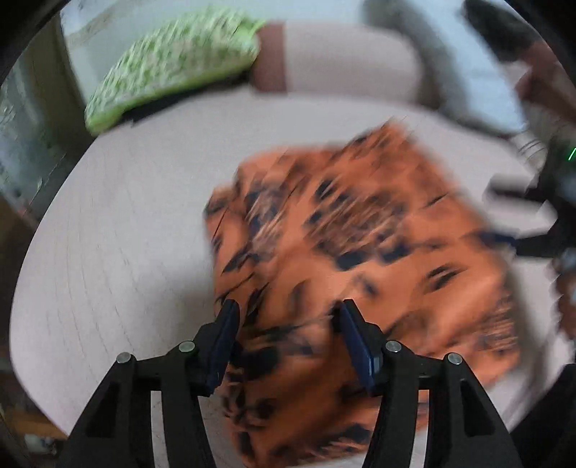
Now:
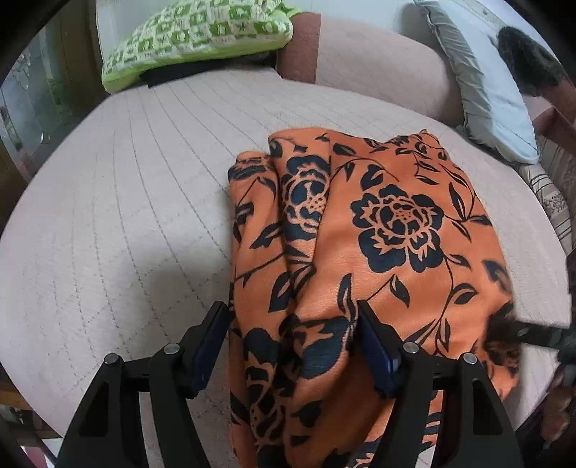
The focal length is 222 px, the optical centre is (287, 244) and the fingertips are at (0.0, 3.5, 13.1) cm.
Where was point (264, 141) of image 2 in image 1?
[235, 170]
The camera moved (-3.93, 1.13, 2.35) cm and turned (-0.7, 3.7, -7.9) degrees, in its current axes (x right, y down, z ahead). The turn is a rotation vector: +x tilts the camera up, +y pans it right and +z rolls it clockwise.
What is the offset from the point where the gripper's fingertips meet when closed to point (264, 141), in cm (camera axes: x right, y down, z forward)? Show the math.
In image 1: (235, 170)
Lens distortion: small
Corrected for the turn = (235, 170) rotated by (0.7, -3.7, 7.9) degrees = (231, 158)
Shift in x = 231 - 264 = -33 px
Pixels from centre = 231 - 287 = -56 px
Depth = (focal length × move right - pixels from centre × move ahead) / shift = (222 × (-3.93) - (-56) × 2.35) / (-33) = (-872.46 - (-131.6)) / (-33) = -740.86 / (-33) = 22.5 cm
Right of the camera ≈ -2.5 cm
Down from the camera ≈ -11.4 cm
Offset = (right, down, depth) - fingertips = (-2.5, -11.4, 22.5) - (0.0, 3.5, 13.1) = (-2.5, -14.9, 9.4) cm
Between the fingers? no
